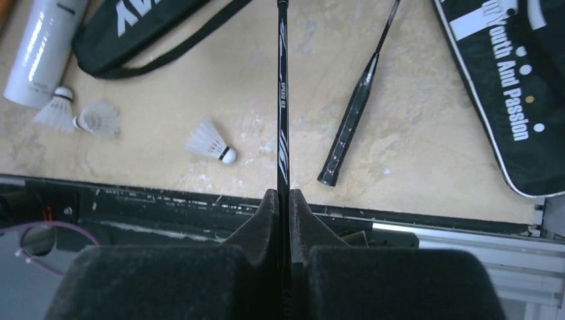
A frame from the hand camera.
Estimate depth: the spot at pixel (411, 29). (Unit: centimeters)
42.5 centimeters
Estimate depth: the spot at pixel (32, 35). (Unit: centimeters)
48.1 centimeters
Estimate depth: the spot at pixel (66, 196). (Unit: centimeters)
54.7 centimeters
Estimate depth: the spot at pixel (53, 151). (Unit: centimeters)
55.9 centimeters
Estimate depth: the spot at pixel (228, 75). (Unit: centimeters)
48.3 centimeters
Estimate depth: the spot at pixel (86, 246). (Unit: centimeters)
54.7 centimeters
